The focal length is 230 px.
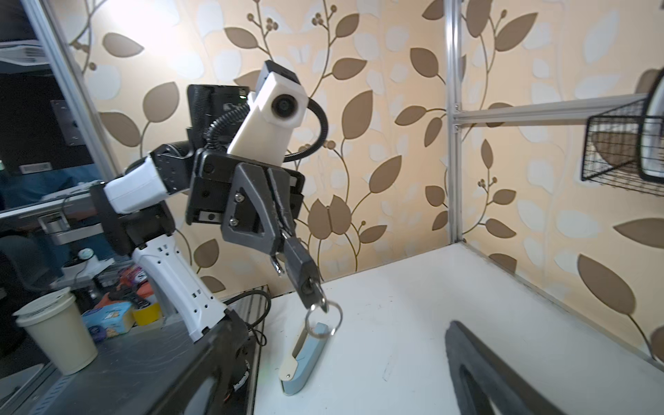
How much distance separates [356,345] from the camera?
1.763ft

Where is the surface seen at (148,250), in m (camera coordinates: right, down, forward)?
(-0.353, 0.085, 0.427)

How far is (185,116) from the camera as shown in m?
0.635

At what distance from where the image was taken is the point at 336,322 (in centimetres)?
61.2

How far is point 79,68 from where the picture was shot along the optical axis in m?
0.563

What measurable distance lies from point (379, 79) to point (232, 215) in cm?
67.7

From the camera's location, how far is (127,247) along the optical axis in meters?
0.415

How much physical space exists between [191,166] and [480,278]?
74.6cm

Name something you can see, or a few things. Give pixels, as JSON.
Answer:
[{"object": "key ring", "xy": [325, 320]}, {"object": "shackle", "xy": [276, 265]}]

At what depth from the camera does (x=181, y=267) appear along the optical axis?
0.450m

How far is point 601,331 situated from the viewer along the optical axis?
47.8 centimetres

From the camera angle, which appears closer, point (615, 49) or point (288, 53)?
point (615, 49)

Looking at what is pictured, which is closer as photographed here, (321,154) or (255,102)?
(255,102)

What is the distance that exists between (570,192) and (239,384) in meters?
0.803

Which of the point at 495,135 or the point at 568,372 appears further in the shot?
the point at 495,135

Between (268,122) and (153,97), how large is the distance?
0.627m

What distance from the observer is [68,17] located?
0.538 m

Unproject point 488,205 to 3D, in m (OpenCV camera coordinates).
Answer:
(0.470, 0.011, 0.741)
